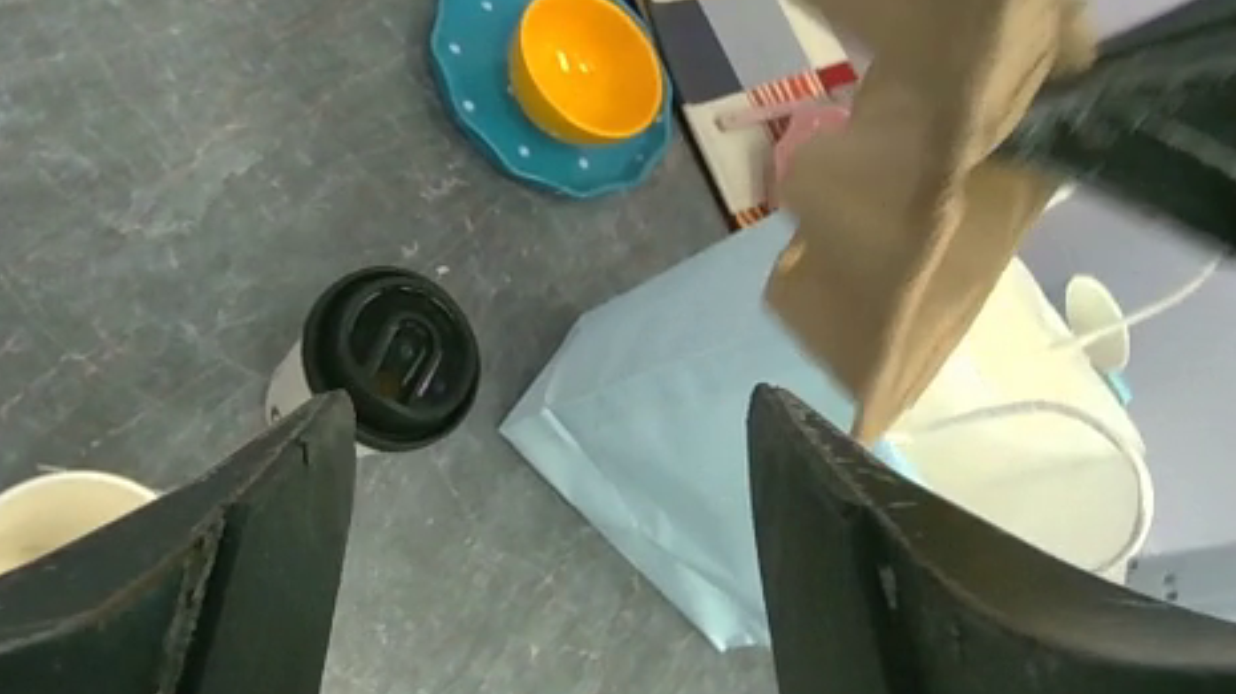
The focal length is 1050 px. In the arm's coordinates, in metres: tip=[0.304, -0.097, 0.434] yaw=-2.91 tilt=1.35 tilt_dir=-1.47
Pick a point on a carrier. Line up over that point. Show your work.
Carrier: pixel (971, 3)
Going straight down, the gripper lands at: (119, 651)
Error right in the picture ≈ 0.055 m
Error up in the picture ≈ 0.063 m
Picture right, in the arm's axes = (cos(yaw), sin(yaw)) = (cos(-2.91), sin(-2.91)) = (-0.973, -0.230)
Picture up, in the arm's axes = (-sin(yaw), cos(yaw)) = (0.230, -0.973)
Move = error right × picture right + error up × picture up = 0.055 × (-0.973, -0.230) + 0.063 × (0.230, -0.973) = (-0.039, -0.074) m
New position = tip + move = (0.304, -0.097) + (-0.039, -0.074) = (0.265, -0.171) m
Length of the move = √((-0.039)² + (-0.074)²) = 0.084 m
Lined up to begin with (within 0.02 m)? 0.084 ≥ 0.02, so no
